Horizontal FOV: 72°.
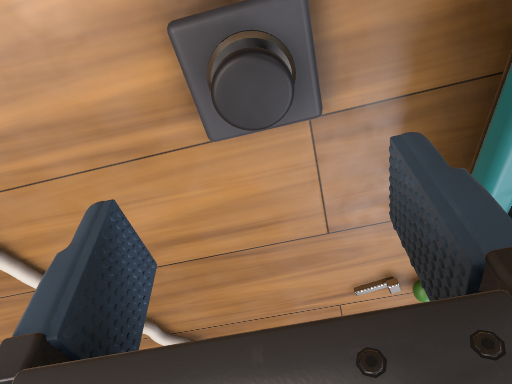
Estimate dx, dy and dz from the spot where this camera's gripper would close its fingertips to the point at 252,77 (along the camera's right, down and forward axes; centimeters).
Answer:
(-0.3, -7.4, 7.9)

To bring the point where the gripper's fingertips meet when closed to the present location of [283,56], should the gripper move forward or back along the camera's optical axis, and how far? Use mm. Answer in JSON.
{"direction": "forward", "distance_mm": 96}

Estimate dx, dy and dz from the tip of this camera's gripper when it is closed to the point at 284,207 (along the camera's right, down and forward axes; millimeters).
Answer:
(27, 9, 219)

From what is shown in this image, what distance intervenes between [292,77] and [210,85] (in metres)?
0.057

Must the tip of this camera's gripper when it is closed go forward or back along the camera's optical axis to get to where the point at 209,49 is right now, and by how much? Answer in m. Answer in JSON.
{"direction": "forward", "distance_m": 0.097}

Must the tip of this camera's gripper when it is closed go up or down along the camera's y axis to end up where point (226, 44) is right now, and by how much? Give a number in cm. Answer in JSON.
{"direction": "up", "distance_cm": 9.8}

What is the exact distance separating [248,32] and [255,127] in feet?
0.190

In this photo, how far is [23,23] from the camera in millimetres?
235

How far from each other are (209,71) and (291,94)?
57mm

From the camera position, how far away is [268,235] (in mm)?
375

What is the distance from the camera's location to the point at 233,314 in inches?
18.43

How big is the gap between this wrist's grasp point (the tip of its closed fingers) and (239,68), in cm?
10.9

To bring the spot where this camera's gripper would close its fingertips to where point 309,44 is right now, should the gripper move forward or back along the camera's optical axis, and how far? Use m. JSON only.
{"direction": "forward", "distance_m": 0.098}

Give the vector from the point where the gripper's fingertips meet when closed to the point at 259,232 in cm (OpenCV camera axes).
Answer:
(0.3, 3.6, 24.0)

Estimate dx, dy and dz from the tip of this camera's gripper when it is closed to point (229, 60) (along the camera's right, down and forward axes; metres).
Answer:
(-0.016, -0.082, 0.073)

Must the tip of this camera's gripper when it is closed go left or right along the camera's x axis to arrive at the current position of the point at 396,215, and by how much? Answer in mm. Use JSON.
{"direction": "right", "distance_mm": 49}

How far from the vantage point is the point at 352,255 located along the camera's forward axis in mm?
402

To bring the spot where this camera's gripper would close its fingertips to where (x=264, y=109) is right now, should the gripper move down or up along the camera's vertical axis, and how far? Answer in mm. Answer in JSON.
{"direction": "up", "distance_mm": 58}

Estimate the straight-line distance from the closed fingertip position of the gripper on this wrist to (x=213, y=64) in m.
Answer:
0.134

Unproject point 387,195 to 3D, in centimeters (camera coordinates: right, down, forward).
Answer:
(12.8, 0.3, 34.6)
